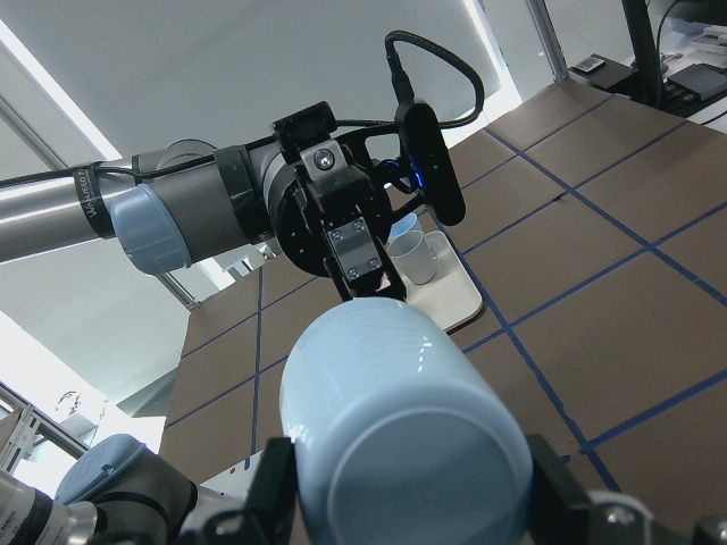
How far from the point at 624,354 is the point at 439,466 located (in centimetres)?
62.9

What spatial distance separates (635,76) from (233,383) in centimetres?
111.4

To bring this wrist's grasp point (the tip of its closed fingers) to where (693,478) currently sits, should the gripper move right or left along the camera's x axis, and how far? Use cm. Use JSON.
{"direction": "right", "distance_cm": 31.6}

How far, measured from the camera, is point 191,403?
1.150 m

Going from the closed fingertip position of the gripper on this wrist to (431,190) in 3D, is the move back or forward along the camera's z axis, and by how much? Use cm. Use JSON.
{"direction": "forward", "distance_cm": 18.6}

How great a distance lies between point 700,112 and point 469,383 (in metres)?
1.162

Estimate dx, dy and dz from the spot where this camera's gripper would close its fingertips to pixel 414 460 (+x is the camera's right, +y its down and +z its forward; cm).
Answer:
(0.0, -1.3, -3.0)

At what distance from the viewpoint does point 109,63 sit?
201.1 centimetres

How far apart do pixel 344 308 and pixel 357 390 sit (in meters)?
0.063

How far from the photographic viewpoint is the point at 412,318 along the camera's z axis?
17.9cm

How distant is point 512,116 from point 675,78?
371 millimetres

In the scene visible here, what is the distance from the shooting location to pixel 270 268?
4.809 feet

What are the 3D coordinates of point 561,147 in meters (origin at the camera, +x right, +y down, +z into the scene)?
(0.412, -0.262, 1.126)

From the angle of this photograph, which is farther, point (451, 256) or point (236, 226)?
point (451, 256)

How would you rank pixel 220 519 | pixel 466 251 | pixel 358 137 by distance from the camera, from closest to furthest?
pixel 220 519, pixel 358 137, pixel 466 251

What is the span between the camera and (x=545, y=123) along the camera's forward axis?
4.075ft

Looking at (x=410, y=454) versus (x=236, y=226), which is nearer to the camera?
(x=410, y=454)

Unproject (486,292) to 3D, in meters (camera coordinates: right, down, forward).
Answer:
(0.202, 0.040, 0.907)

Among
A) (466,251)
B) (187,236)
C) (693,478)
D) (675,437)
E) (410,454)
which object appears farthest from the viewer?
(466,251)

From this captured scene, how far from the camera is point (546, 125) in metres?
1.234

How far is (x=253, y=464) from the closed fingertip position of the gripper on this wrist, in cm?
78.1

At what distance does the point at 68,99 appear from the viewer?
2036 millimetres

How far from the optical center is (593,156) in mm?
1042

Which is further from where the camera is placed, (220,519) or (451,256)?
(451,256)

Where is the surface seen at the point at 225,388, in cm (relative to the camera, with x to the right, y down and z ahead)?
(-30.8, 25.6, 112.1)

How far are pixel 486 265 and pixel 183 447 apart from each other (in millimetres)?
693

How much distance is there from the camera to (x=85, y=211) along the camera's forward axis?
1.560 ft
